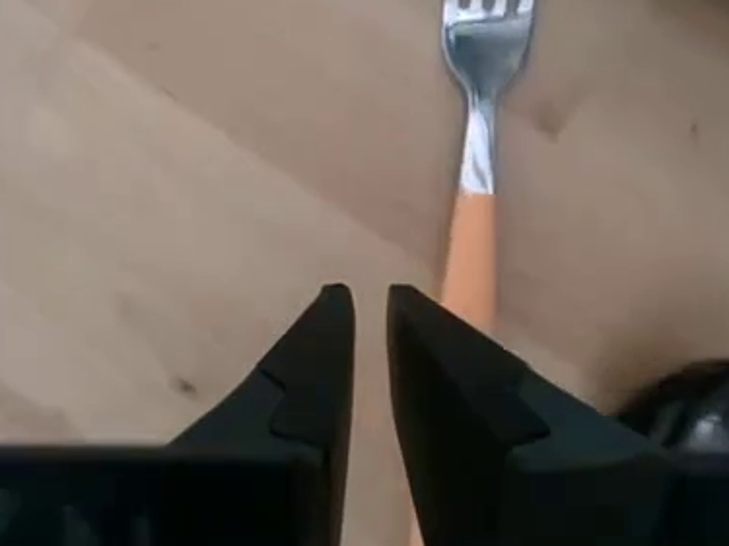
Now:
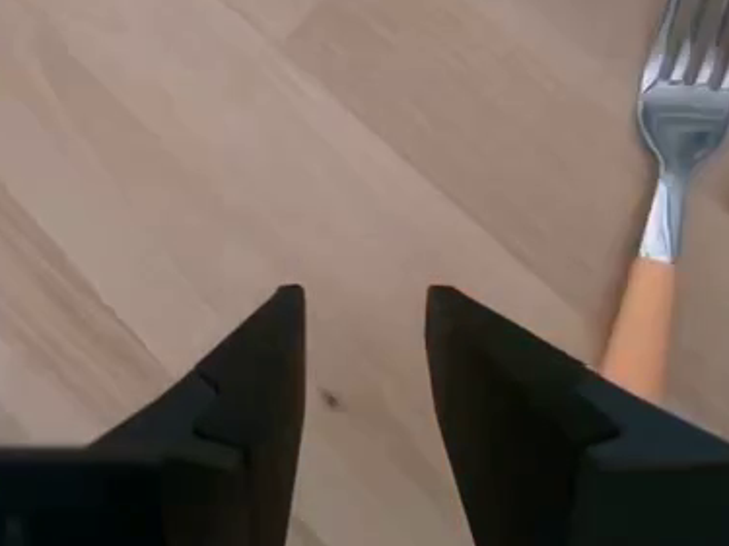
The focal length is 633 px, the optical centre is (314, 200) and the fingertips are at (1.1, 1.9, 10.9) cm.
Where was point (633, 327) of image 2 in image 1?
[463, 263]
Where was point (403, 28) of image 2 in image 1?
out of view
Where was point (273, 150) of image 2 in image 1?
[84, 141]
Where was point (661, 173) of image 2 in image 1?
[472, 103]
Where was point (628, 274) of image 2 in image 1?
[452, 211]
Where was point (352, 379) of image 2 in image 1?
[208, 367]
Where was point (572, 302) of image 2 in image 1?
[402, 246]
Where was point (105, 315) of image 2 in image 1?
out of view
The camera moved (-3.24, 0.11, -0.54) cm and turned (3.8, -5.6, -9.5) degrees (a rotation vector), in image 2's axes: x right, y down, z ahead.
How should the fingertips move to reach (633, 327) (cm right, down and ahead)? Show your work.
In image 1: (463, 263)
Lens distortion: small
Corrected for the turn = (463, 263) rotated by (-3.8, 5.6, 9.5) degrees = (515, 338)
Shift in x = 515 − 633 = -118 px
Pixels from centre = 515 − 314 = 201 px
Depth = (focal length × move right − pixels from centre × move ahead) ÷ shift = (633 × (-3.24) − 201 × (-0.54)) ÷ (-118) = (-2050.92 − (-108.54)) ÷ (-118) = -1942.38 ÷ (-118) = 16.5 cm
Right of the camera = (x − centre x) × depth ÷ focal length = (633 − 314) × 16.5 ÷ 633 = 8.3 cm
Down from the camera = (y − centre y) × depth ÷ focal length = (327 − 200) × 16.5 ÷ 633 = 3.3 cm
Offset = (right, down, depth) − fingertips = (8.3, 3.3, 16.5) − (1.1, 1.9, 10.9) = (7.2, 1.4, 5.6) cm
Would the fingertips close on that exact spot? no
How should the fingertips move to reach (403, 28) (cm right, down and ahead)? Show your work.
In image 1: out of view, so can't triangulate
Estimated depth ≈ 18.6 cm
Right of the camera = (x − centre x) × depth ÷ focal length = (403 − 314) × 18.6 ÷ 633 = 2.6 cm
Down from the camera = (y − centre y) × depth ÷ focal length = (28 − 200) × 18.6 ÷ 633 = -5.1 cm
Offset = (right, down, depth) − fingertips = (2.6, -5.1, 18.6) − (1.1, 1.9, 10.9) = (1.5, -7.0, 7.7) cm
Would the fingertips close on that exact spot? no
